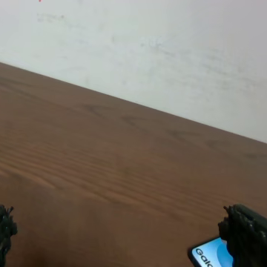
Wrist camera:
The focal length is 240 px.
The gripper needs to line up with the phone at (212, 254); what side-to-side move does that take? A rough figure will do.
Right: 12 centimeters.
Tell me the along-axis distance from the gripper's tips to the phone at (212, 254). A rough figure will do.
13 centimeters.
